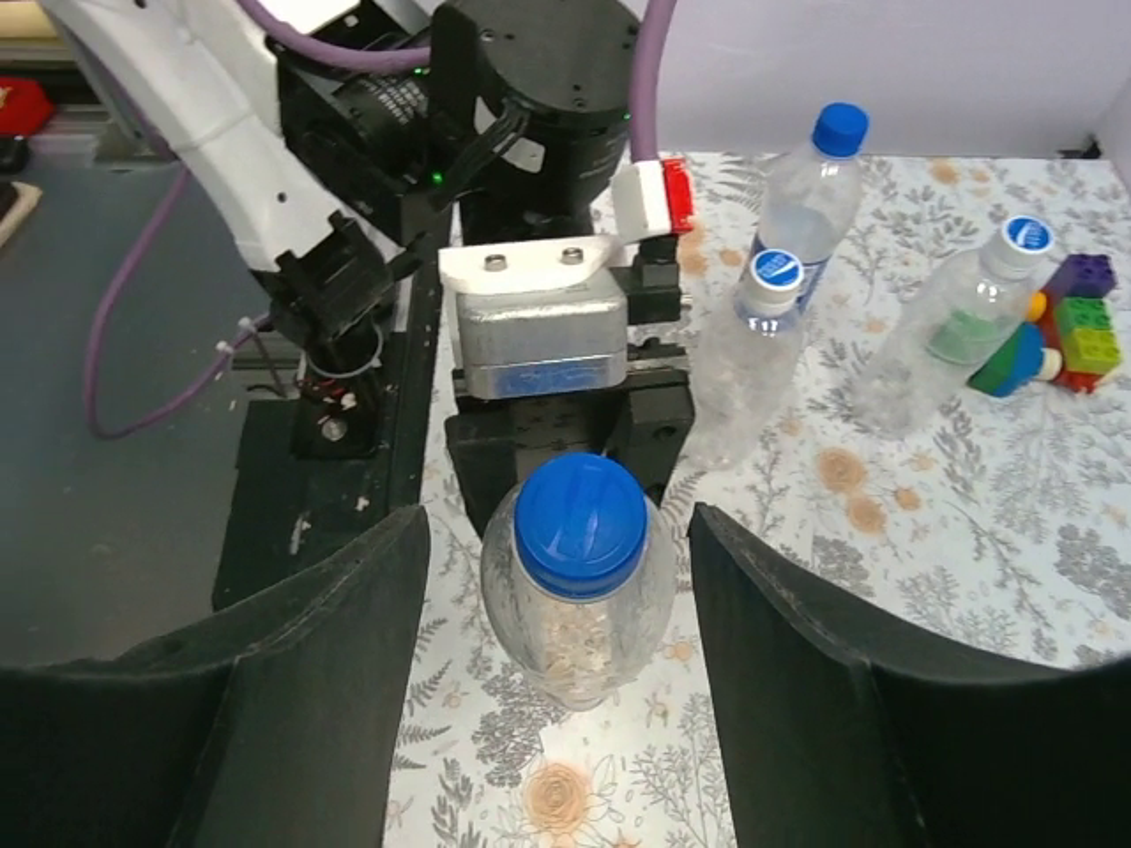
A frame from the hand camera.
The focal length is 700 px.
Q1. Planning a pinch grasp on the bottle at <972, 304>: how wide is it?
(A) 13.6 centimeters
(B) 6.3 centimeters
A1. (B)

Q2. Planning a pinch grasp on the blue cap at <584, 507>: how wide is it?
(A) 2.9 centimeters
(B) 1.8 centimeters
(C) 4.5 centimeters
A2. (A)

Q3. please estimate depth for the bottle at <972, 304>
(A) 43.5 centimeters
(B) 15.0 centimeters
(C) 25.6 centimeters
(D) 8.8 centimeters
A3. (A)

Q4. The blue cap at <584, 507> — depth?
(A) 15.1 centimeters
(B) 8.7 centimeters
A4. (A)

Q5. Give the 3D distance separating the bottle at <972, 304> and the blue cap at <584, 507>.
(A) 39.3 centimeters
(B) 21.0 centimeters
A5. (A)

